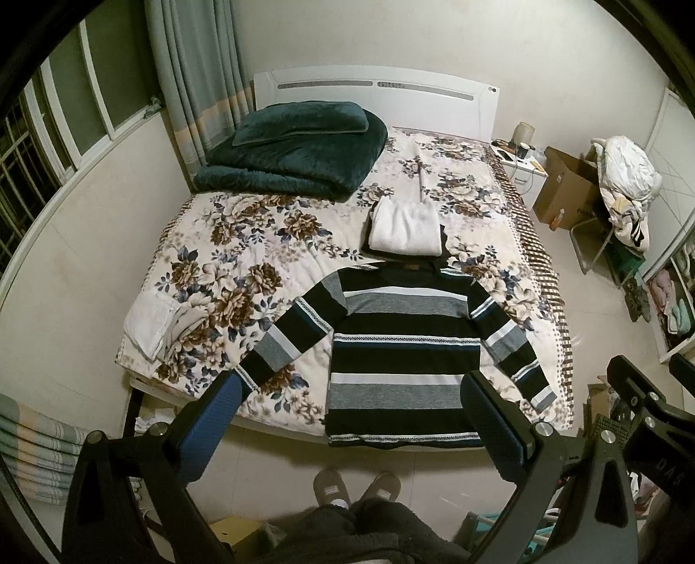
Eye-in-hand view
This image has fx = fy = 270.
How far into the scene is the flowered bed at (x=261, y=260), counting from the camera? Reply in plain English. Looking through the camera, the flowered bed at (x=261, y=260) is about 89.8 centimeters away.
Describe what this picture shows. A bedroom seen from above the foot of a bed, with a striped long-sleeved top spread out on flowery bedding and black gripper arms in the foreground.
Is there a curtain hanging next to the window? Yes, there is.
Can you tell me whether the folded dark green blanket at (x=296, y=156) or point (x=384, y=467) is closer to the camera? Reply in plain English. Between the folded dark green blanket at (x=296, y=156) and point (x=384, y=467), the lens is nearest to point (x=384, y=467).
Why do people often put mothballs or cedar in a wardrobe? They help keep away moths that can damage clothes.
which is deeper the folded white garment at (x=406, y=228) or point (x=512, y=369)
Reply in plain English. Looking at the folded white garment at (x=406, y=228) and point (x=512, y=369), the one further back is the folded white garment at (x=406, y=228).
